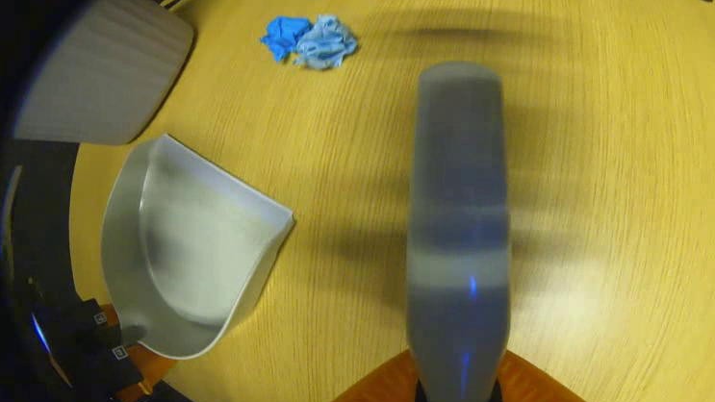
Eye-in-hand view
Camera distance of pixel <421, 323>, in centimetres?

9.2 centimetres.

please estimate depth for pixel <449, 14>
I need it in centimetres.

18.0 centimetres.

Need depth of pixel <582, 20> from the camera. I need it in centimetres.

14.2 centimetres.

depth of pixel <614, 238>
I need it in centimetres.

12.9 centimetres.

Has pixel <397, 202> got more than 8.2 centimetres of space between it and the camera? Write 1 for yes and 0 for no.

1

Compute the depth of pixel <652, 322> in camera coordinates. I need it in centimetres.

11.1 centimetres.

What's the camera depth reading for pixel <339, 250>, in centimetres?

19.5 centimetres.

